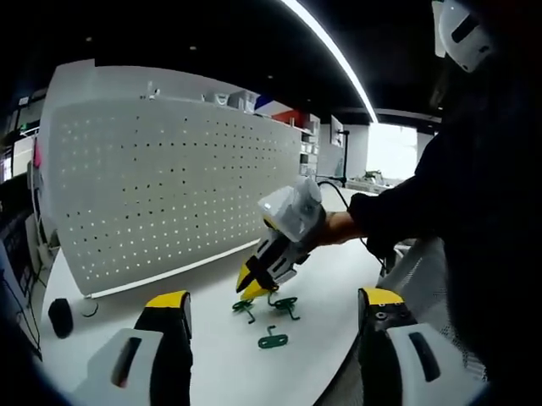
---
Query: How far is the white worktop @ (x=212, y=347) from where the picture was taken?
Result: I'd estimate 0.192 m.
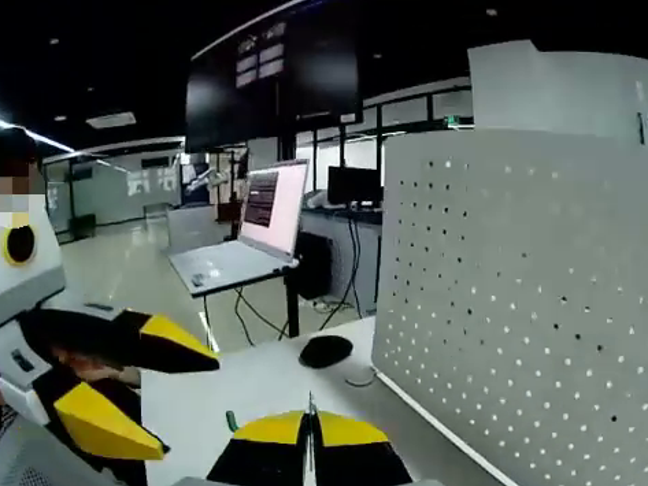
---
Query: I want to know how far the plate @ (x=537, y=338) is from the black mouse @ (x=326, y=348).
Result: 0.372 m or so.
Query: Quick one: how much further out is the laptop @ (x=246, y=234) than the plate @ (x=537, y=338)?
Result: It's 0.666 m deeper.
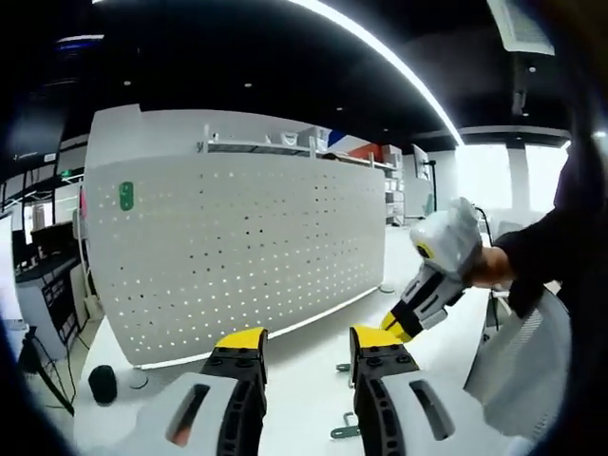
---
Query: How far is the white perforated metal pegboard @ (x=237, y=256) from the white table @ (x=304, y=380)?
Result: 0.239 m
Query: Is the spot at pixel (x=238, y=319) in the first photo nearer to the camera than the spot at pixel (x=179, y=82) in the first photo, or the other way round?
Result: The spot at pixel (x=238, y=319) in the first photo is closest.
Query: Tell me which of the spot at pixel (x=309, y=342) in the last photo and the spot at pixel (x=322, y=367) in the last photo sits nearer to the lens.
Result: The spot at pixel (x=322, y=367) in the last photo sits closer.
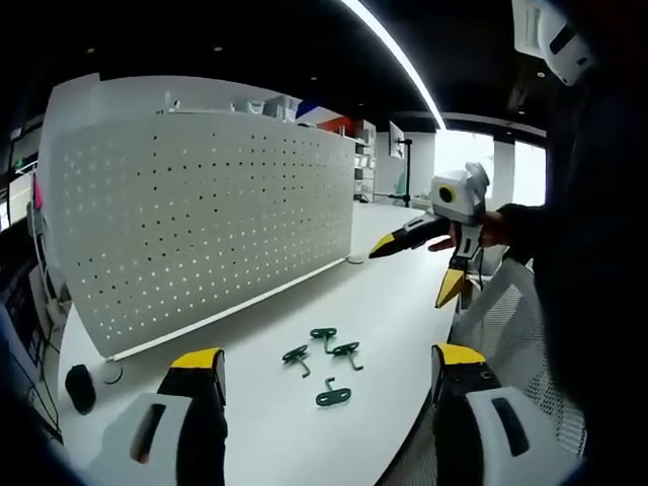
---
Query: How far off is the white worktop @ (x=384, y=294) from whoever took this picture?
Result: The depth is 0.476 m.
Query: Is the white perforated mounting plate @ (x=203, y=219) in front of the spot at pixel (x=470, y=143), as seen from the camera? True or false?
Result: true
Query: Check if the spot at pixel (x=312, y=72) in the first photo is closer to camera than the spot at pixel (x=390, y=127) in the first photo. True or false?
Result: true
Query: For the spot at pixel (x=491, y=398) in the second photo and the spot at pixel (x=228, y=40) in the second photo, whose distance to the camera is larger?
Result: I think the spot at pixel (x=228, y=40) in the second photo.
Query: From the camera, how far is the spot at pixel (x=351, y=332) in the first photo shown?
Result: The camera is 0.225 m from the spot at pixel (x=351, y=332) in the first photo shown.
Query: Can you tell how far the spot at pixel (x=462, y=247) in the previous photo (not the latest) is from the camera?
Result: Depth: 0.157 m.
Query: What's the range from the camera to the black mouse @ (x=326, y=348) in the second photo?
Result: I'd estimate 0.503 m.
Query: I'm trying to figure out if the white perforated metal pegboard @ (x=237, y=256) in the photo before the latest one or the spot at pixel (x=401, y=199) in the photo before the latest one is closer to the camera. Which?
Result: It looks like the white perforated metal pegboard @ (x=237, y=256) in the photo before the latest one is nearer.
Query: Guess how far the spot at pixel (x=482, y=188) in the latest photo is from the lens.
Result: Approximately 0.224 m.
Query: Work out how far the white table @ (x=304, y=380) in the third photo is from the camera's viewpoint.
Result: Its depth is about 0.263 m.
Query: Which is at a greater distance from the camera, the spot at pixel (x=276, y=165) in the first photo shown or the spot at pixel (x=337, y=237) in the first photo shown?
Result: Farther: the spot at pixel (x=276, y=165) in the first photo shown
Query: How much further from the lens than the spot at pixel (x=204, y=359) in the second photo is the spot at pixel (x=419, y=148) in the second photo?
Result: Looks like 0.205 m.
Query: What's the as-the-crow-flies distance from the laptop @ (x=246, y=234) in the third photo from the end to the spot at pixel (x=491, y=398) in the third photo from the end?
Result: Just about 0.781 m.
